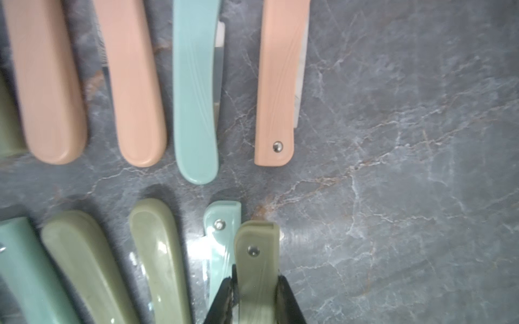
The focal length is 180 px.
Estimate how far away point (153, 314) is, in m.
0.122
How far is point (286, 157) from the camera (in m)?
0.103
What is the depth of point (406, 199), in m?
0.130
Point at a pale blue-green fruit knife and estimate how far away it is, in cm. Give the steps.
Pixel: (197, 38)
Edge pixels: (173, 92), (220, 92)
Size in pixels = 220 - 173 = 47 px
True size ~ 2.3 cm
Depth = focal length * true size / size in pixels = 180 * 2.3 / 47 = 8.8 cm
